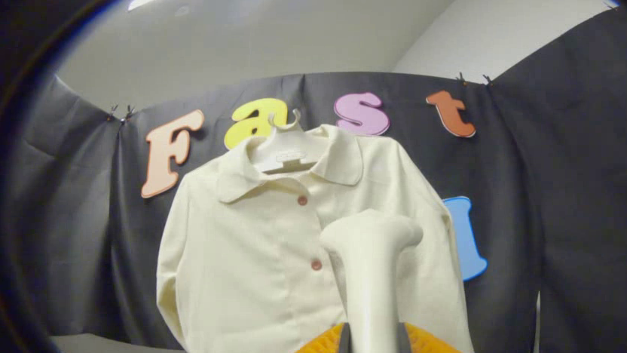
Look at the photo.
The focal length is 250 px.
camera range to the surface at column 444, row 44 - 1.55m
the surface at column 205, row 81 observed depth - 2.14m
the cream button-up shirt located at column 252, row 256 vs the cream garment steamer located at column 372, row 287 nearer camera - the cream garment steamer
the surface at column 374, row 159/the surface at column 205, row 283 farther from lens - the surface at column 374, row 159
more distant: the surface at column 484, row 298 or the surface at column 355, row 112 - the surface at column 355, row 112
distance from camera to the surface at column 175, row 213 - 0.35m
